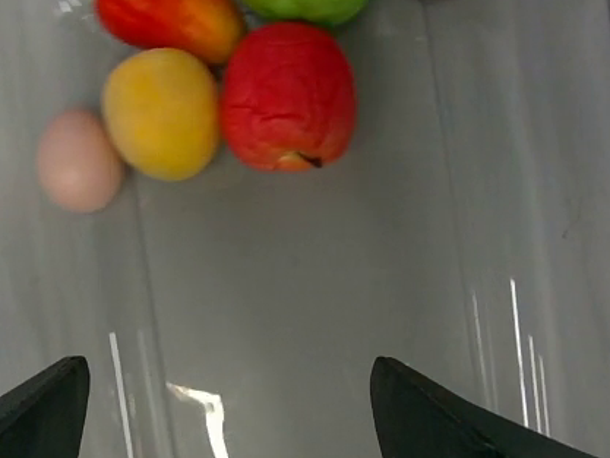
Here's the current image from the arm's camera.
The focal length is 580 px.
To make space for a caption beside the red apple, away from the yellow fruit seen at (160, 113), should the image be padded on the right or left edge?
Answer: Right.
Measuring horizontal pixel position from the image's left edge, is the yellow fruit seen at (160, 113) nearer to that edge than the red apple?
Answer: Yes.
